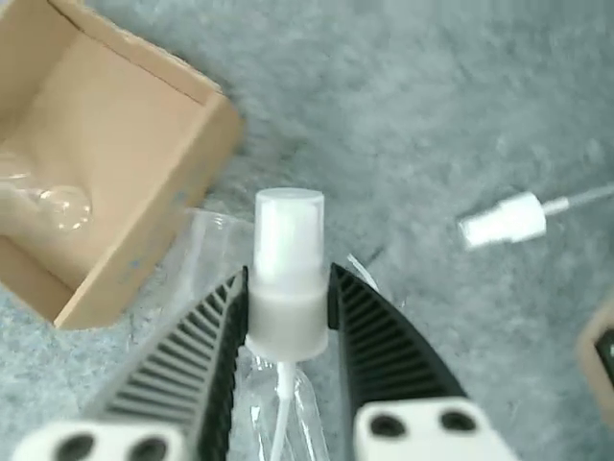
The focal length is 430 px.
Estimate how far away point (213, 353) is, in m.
0.10
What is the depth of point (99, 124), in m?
0.34
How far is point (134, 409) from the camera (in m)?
0.08
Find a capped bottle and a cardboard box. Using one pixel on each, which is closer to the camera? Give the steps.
Capped bottle: at (285, 322), depth ≈ 12.2 cm
Cardboard box: at (144, 201), depth ≈ 26.4 cm
Depths: 12.2 < 26.4
Answer: capped bottle
